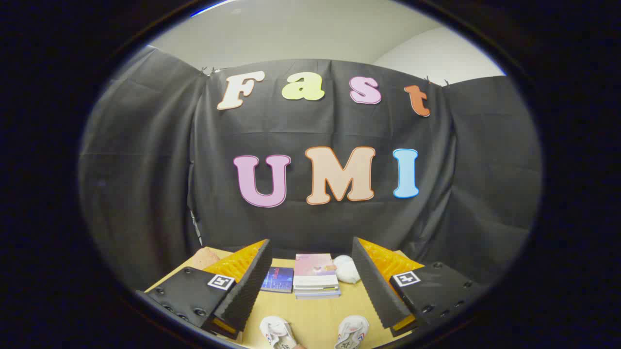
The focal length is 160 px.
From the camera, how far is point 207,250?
20.98 inches

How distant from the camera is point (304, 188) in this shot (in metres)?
0.796

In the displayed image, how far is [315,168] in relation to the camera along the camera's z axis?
0.788m

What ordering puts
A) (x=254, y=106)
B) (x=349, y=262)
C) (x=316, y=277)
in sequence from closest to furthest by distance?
(x=316, y=277) → (x=349, y=262) → (x=254, y=106)

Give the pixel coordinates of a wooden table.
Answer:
(315,314)

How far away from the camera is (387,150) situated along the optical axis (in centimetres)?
79.3

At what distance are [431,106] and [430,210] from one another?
31.97 inches

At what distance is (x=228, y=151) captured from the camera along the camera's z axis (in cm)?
76.8

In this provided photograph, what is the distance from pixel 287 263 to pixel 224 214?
46.6 centimetres

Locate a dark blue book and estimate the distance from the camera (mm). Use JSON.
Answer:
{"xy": [277, 280], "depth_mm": 492}

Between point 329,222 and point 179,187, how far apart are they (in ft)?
2.960

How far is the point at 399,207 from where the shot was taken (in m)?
0.819

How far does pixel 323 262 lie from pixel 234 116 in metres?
0.956

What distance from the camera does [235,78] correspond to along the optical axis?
723 millimetres

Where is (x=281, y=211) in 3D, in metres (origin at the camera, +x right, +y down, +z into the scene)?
(-0.171, 0.183, 0.804)

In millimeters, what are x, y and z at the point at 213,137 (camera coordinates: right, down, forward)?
(-577, -281, 752)

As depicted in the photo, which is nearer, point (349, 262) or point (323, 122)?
point (349, 262)

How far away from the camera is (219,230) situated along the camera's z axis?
0.787m

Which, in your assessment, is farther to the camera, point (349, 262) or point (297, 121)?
point (297, 121)
